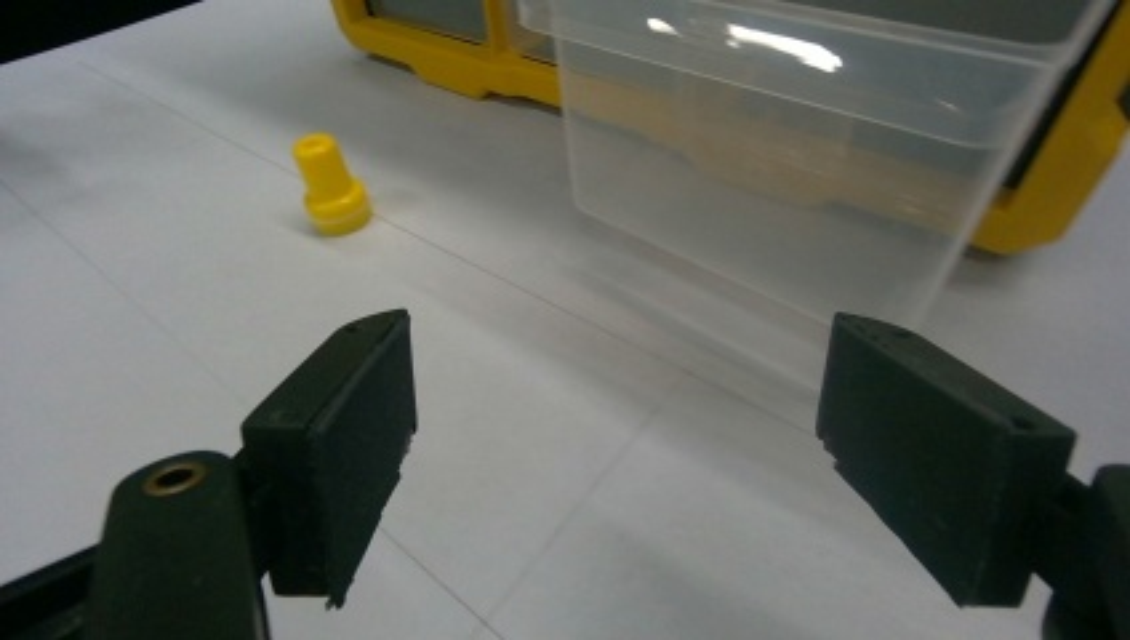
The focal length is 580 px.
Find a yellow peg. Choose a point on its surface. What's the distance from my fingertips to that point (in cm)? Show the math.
Where the fingertips would meet: at (609, 353), depth: about 11.2 cm
Yellow peg: at (339, 209), depth: about 24.0 cm
Forward = object depth - fingertip depth = 24.0 - 11.2 = 12.8 cm
Right of the fingertips: about -10.2 cm
Down from the fingertips: about -5.2 cm
Straight-line distance = sqrt(forward^2 + right^2 + down^2) = sqrt(12.8^2 + (-10.2)^2 + (-5.2)^2) = 17.2 cm
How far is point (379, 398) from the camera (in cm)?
8.3
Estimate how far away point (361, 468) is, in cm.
7.6
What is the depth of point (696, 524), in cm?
15.1
